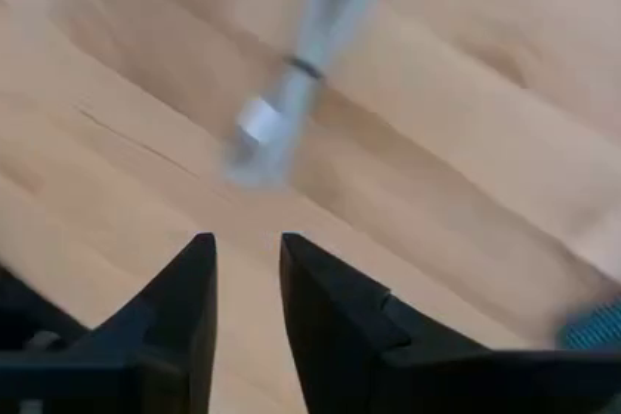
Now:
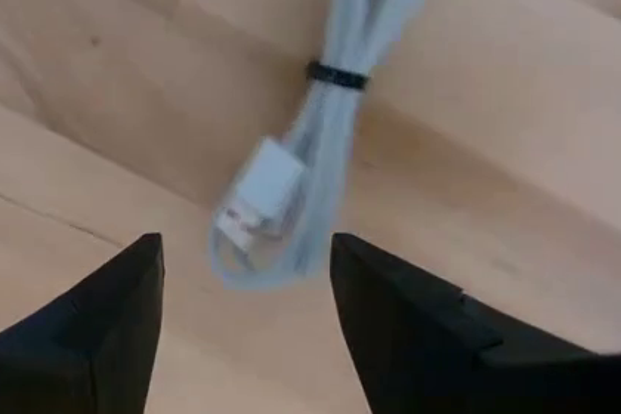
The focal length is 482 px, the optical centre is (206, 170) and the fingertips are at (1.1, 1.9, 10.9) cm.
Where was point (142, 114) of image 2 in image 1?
[189, 77]
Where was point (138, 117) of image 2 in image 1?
[186, 78]
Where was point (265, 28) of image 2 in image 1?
[267, 36]
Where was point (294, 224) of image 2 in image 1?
[274, 148]
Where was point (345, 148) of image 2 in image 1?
[302, 107]
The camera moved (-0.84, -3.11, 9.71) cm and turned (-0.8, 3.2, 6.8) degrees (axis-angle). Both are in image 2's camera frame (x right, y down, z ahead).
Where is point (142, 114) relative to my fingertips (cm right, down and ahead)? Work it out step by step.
In image 1: (189, 77)
Lens distortion: small
Corrected for the turn = (189, 77) rotated by (0.8, -3.2, -6.8) degrees = (151, 74)
Disparity in y = 74 - 114 = -40 px
Pixels from centre = 74 - 170 = -96 px
Depth = (focal length * move down - pixels from centre * move ahead) / disparity = (482 * (-3.11) - (-96) * 9.71) / (-40) = (-1499.02 - (-932.16)) / (-40) = -566.86 / (-40) = 14.2 cm
Right of the camera = (x - centre x) * depth / focal length = (142 - 206) * 14.2 / 482 = -1.9 cm
Down from the camera = (y - centre y) * depth / focal length = (114 - 170) * 14.2 / 482 = -1.6 cm
Offset = (right, down, depth) - fingertips = (-1.9, -1.6, 14.2) - (1.1, 1.9, 10.9) = (-3.0, -3.5, 3.3) cm
Would closing now pinch that exact spot? no
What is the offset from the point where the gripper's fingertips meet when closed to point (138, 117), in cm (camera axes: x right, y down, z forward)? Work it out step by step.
In image 1: (186, 78)
Lens distortion: small
Corrected for the turn = (186, 78) rotated by (0.8, -3.2, -6.8) degrees = (148, 75)
Disparity in y = 75 - 117 = -42 px
Pixels from centre = 75 - 170 = -95 px
Depth = (focal length * move down - pixels from centre * move ahead) / disparity = (482 * (-3.11) - (-95) * 9.71) / (-42) = (-1499.02 - (-922.45)) / (-42) = -576.57 / (-42) = 13.7 cm
Right of the camera = (x - centre x) * depth / focal length = (138 - 206) * 13.7 / 482 = -1.9 cm
Down from the camera = (y - centre y) * depth / focal length = (117 - 170) * 13.7 / 482 = -1.5 cm
Offset = (right, down, depth) - fingertips = (-1.9, -1.5, 13.7) - (1.1, 1.9, 10.9) = (-3.0, -3.4, 2.8) cm
Would closing now pinch that exact spot? no
